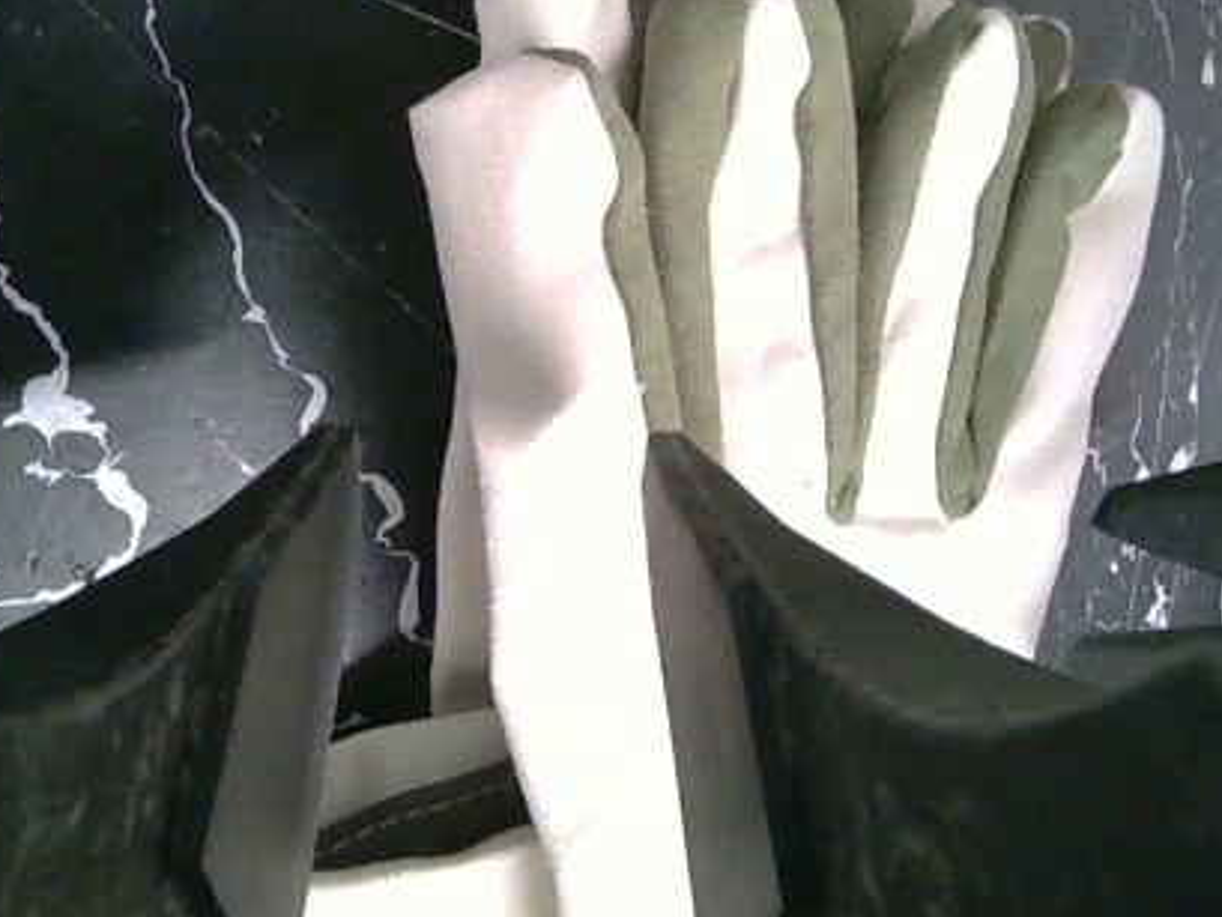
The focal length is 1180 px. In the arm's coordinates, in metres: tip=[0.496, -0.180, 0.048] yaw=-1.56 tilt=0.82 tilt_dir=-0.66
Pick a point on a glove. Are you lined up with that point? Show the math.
Glove: at (829, 240)
Spot straight below the gripper: (481, 445)
Gap right in the picture ≈ 0.065 m
Gap up in the picture ≈ 0.020 m
Picture right, in the arm's axes = (cos(yaw), sin(yaw)) = (cos(-1.56), sin(-1.56)) = (0.011, -1.000)
Picture up, in the arm's axes = (-sin(yaw), cos(yaw)) = (1.000, 0.011)
Move = gap right * picture right + gap up * picture up = 0.065 * (0.011, -1.000) + 0.020 * (1.000, 0.011) = (0.021, -0.065) m
Goal = tip + move = (0.496, -0.180) + (0.021, -0.065) = (0.517, -0.245) m
Distance to move = sqrt(0.021^2 + (-0.065)^2) = 0.068 m
Lined up (within 0.02 m)? 0.068 >= 0.02, so no
